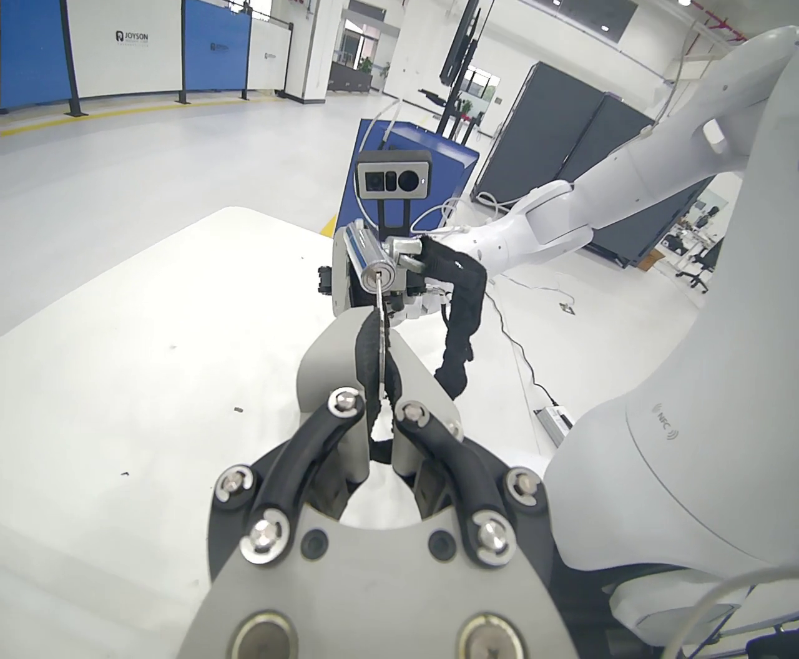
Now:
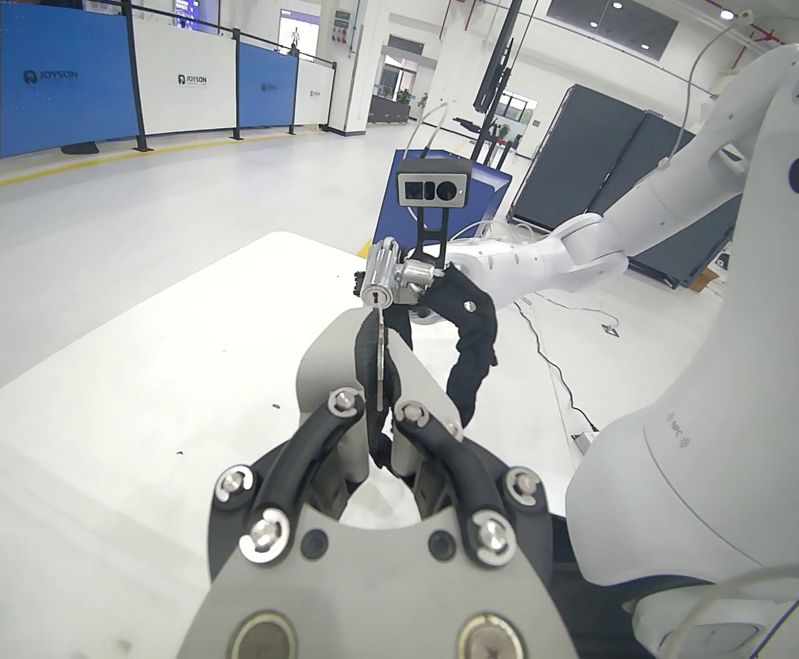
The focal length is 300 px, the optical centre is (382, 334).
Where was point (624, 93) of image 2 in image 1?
[584, 74]
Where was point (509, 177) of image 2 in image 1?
[476, 154]
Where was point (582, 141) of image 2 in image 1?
[544, 121]
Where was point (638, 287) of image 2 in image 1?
[591, 266]
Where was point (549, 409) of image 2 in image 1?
[513, 386]
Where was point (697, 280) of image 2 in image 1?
[645, 260]
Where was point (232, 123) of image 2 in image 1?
[177, 86]
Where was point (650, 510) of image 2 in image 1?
[635, 500]
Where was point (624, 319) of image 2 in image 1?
[579, 297]
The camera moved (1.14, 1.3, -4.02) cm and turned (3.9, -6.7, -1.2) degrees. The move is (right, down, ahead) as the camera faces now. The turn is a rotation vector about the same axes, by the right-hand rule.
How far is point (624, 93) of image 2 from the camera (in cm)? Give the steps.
Same point in image 1: (584, 74)
Lens distortion: too large to triangulate
Depth by eye: about 454.8 cm
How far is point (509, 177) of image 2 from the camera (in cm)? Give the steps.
Same point in image 1: (476, 154)
Lens distortion: small
Without the rotation = (476, 154) rotated by (-3.9, 6.7, 1.2) degrees = (515, 176)
Shift in x = 515 - 509 = 6 px, too small to triangulate
Depth by eye: about 148.4 cm
